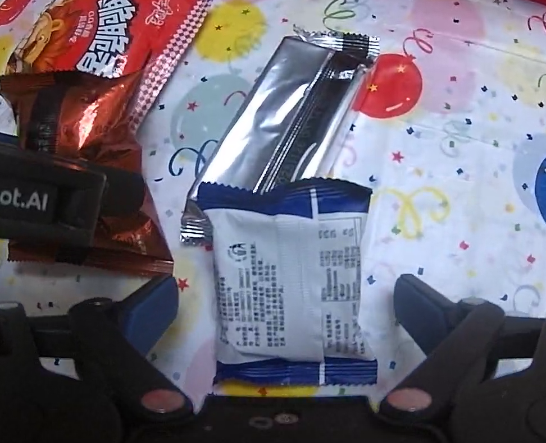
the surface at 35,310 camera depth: 0.188 metres.
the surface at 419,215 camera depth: 0.179 metres.
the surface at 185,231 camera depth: 0.182 metres.
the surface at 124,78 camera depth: 0.161 metres.
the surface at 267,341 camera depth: 0.153 metres.
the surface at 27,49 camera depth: 0.198 metres.
